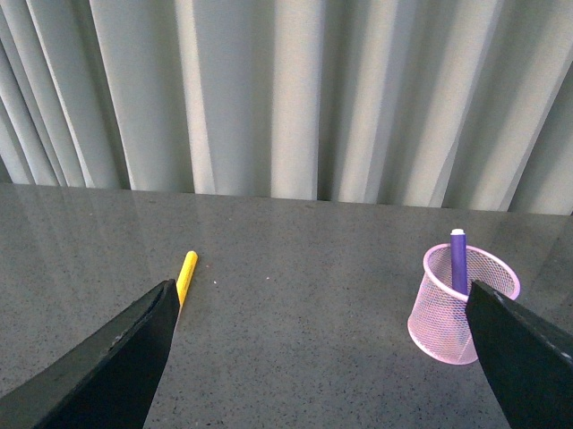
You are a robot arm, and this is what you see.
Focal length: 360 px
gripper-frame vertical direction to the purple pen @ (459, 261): Down.
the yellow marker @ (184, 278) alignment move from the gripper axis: Left by 13.6 cm, down by 22.0 cm.
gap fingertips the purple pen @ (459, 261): 31.5 cm.
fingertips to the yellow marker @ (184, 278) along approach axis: 27.6 cm.
